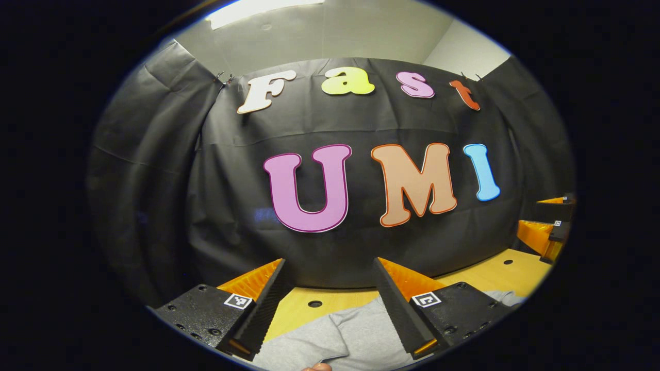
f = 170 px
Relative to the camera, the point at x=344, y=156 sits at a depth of 0.527 metres.
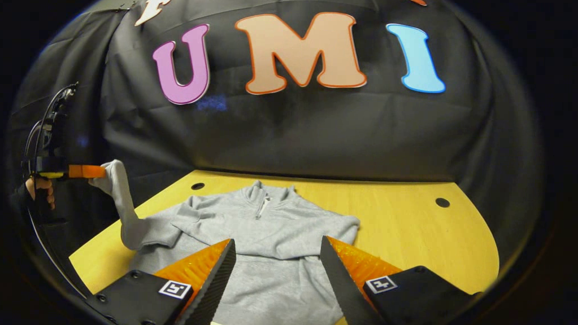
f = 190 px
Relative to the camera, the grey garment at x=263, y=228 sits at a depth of 0.394 metres.
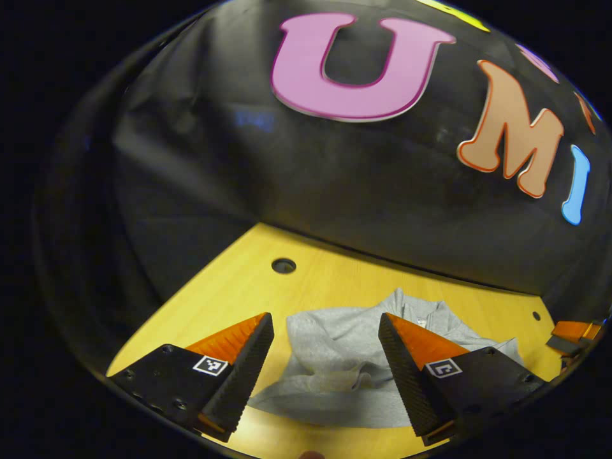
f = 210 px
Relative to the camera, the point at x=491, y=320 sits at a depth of 0.302 metres.
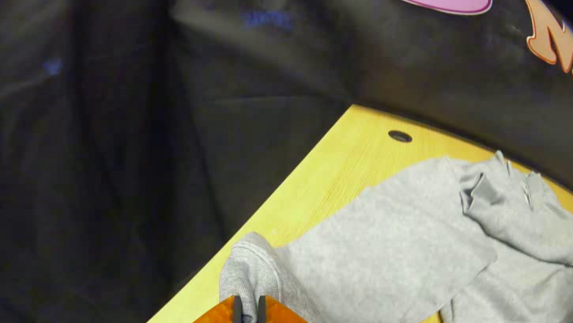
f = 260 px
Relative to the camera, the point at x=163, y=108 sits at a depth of 0.520 metres.
